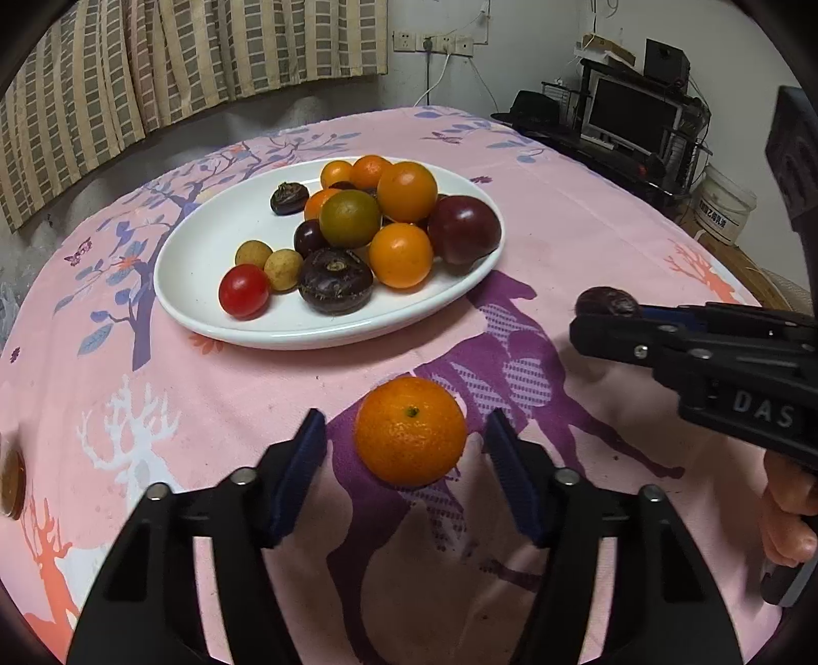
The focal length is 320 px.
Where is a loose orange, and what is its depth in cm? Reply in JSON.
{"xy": [410, 430], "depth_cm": 10.7}
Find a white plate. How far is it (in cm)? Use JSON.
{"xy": [204, 256], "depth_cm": 21.1}
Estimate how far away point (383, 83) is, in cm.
84.1
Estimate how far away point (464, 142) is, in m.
0.418
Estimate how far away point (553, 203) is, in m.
0.279
